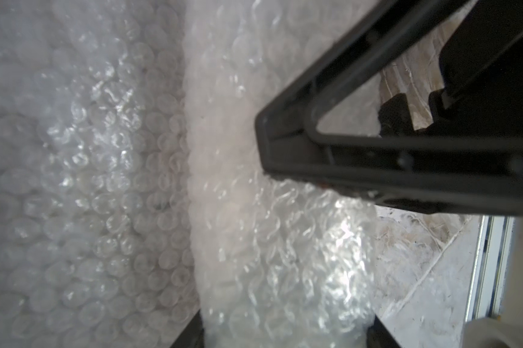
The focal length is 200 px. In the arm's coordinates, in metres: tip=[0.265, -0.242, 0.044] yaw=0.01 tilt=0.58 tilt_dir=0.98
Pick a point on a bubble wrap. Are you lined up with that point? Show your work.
Bubble wrap: at (94, 295)
Spot straight below the gripper: (261, 275)
Error right in the image ~ -0.083 m
Error up in the image ~ 0.004 m
Image right, in the arm's axes = (cos(yaw), sin(yaw)) = (cos(0.01), sin(0.01)) = (1.000, 0.010)
Image up, in the arm's axes = (-sin(yaw), cos(yaw)) = (-0.010, 1.000)
Move = error right * image right + error up * image up = -0.083 * (1.000, 0.010) + 0.004 * (-0.010, 1.000) = (-0.083, 0.003) m
Goal = tip + move = (0.265, -0.242) + (-0.083, 0.003) = (0.182, -0.239) m
Distance to move = sqrt((-0.083)**2 + 0.003**2) = 0.083 m
Lined up (within 0.02 m)? 0.083 >= 0.02, so no
